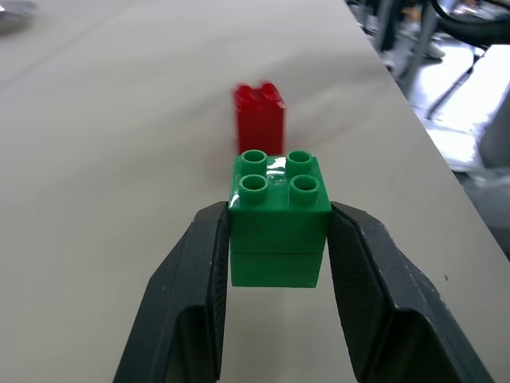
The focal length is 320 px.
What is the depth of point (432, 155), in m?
0.210
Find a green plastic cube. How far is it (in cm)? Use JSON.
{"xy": [279, 203], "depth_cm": 9.5}
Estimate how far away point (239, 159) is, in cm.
11.3
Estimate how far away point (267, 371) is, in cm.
7.4
